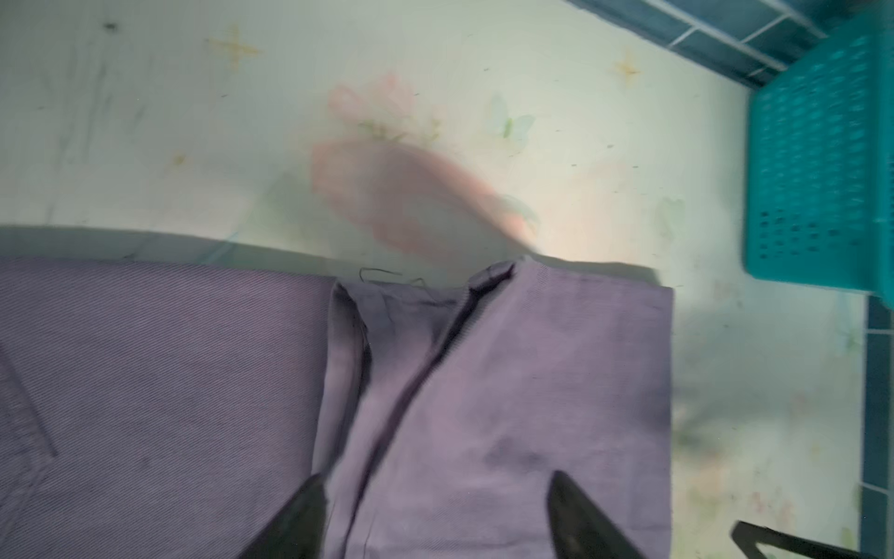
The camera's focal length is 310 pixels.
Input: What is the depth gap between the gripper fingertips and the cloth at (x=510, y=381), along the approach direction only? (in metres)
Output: Estimated 0.117 m.
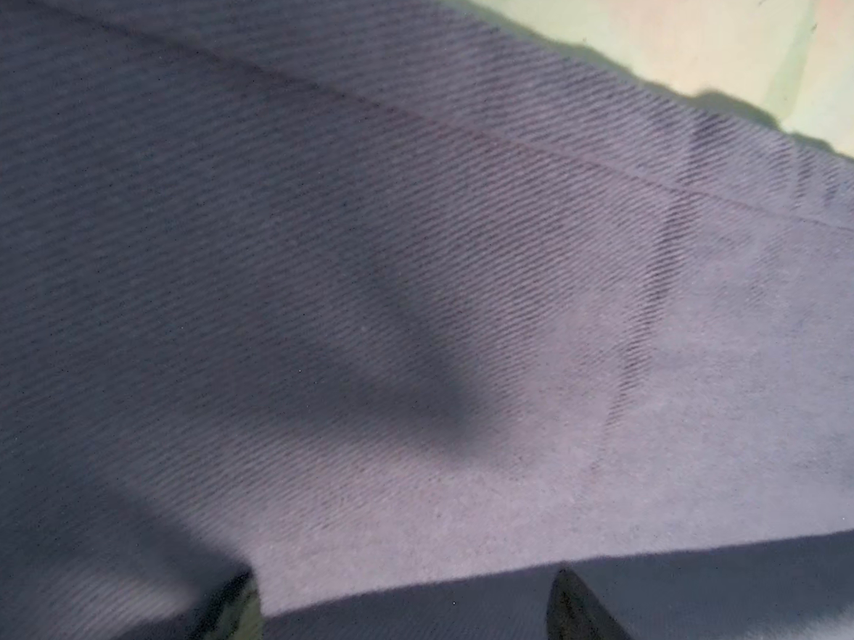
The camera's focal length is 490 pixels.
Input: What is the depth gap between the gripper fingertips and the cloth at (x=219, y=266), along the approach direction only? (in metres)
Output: Estimated 0.007 m.
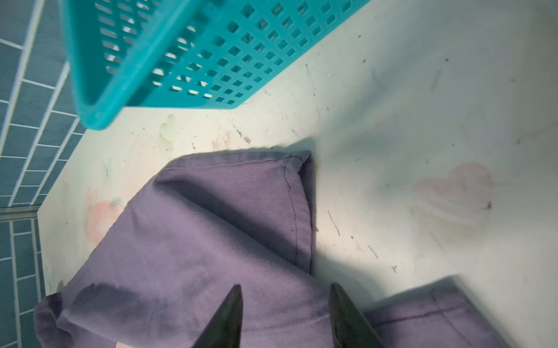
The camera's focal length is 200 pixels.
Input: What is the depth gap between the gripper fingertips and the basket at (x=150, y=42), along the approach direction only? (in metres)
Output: Estimated 0.034 m.
